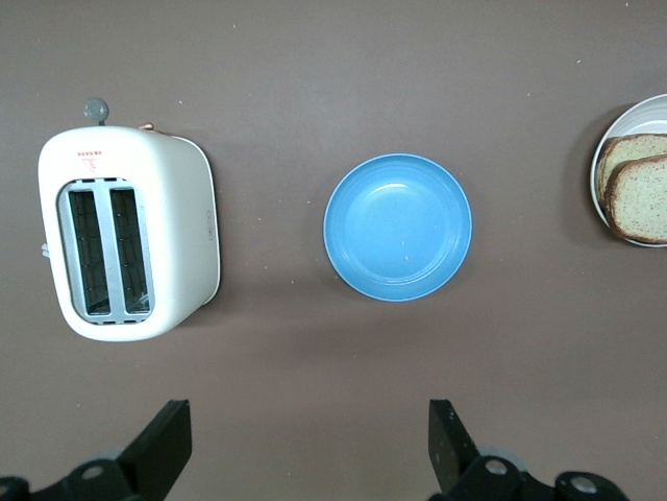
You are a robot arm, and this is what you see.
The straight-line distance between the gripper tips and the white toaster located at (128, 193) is 35.0 cm.
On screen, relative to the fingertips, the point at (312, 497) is lower.
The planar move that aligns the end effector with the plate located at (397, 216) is 9.2 cm to the right and 8.0 cm up.
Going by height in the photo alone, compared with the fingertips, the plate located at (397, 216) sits higher.
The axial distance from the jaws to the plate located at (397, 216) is 39.7 cm.
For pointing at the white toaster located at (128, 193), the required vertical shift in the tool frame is up.
